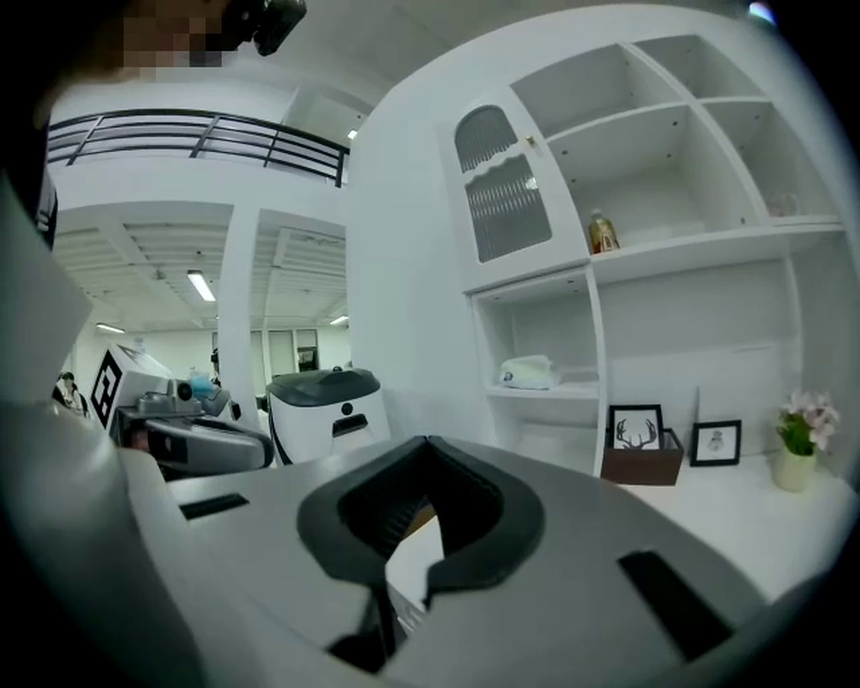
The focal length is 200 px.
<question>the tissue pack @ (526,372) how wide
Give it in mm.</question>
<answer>It's about 77mm across.</answer>
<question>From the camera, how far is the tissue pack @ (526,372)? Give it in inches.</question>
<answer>Maybe 17.1in.</answer>
